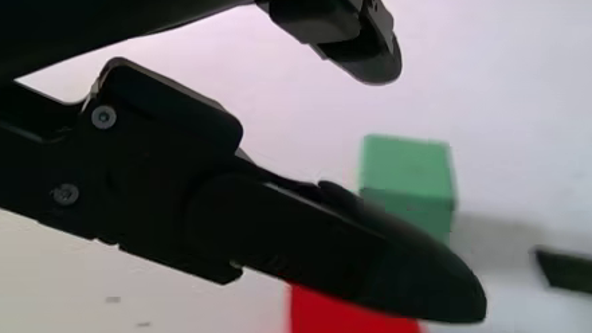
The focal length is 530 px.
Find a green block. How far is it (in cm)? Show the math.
Location: (407, 173)
Edge pixels: (360, 182), (454, 193)
Apparent size = sqrt((454 - 360)^2 + (193 - 182)^2) = 95 px
Physical size ≈ 4.4 cm
Distance from the camera = focal length * physical size / apparent size = 530 * 4.4 / 95 = 24.5 cm
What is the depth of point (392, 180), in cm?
25.5
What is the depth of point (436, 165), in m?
0.262
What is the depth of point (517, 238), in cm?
27.6
